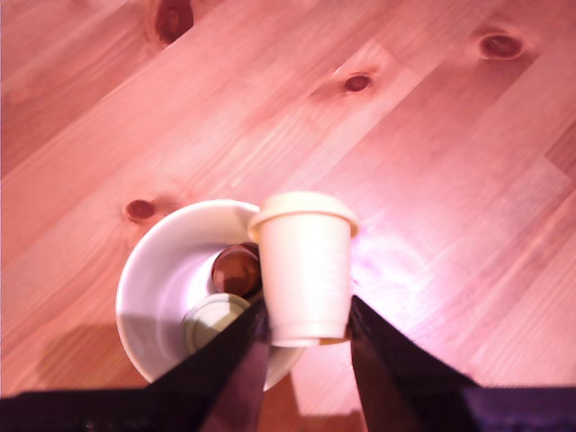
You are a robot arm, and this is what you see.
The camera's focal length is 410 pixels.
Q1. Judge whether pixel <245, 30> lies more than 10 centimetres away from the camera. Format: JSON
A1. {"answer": true}

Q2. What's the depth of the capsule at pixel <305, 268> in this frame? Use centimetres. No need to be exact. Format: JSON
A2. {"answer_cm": 11}

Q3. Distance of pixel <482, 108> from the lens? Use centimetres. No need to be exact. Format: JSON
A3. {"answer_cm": 27}

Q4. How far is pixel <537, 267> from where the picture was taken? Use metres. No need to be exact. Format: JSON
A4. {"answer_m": 0.25}

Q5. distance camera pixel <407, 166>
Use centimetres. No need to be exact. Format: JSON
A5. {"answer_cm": 26}

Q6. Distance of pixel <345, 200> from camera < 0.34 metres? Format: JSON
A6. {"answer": true}

